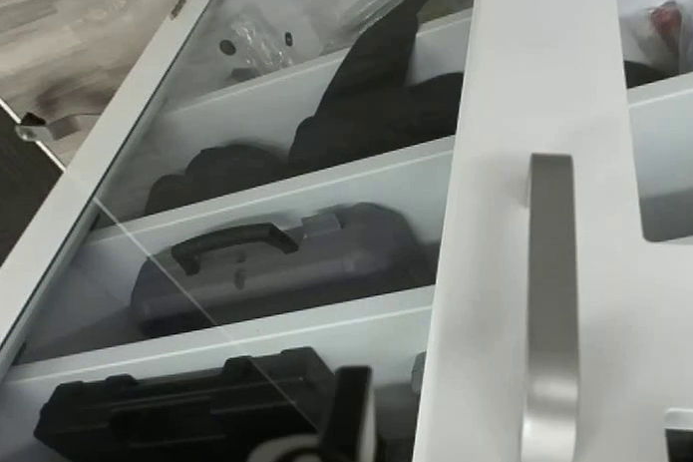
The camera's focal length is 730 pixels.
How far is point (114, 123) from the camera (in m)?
1.008
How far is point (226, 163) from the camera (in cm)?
99.1
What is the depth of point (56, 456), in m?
0.766
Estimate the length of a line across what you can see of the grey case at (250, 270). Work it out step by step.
Physical size ≈ 34.4 cm
Edges: (132, 292), (416, 240)
Size in the image = sqrt((416 - 132)^2 + (292 - 240)^2) = 289 px
